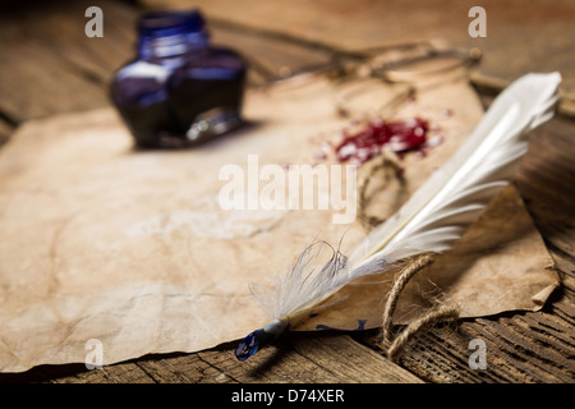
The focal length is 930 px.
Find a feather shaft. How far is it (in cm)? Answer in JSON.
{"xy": [423, 208], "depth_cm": 38.1}
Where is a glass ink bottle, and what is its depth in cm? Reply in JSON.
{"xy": [178, 83], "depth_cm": 53.3}
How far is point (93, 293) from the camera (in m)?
0.39
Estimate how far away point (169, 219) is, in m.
0.44
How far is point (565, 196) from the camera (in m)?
0.41
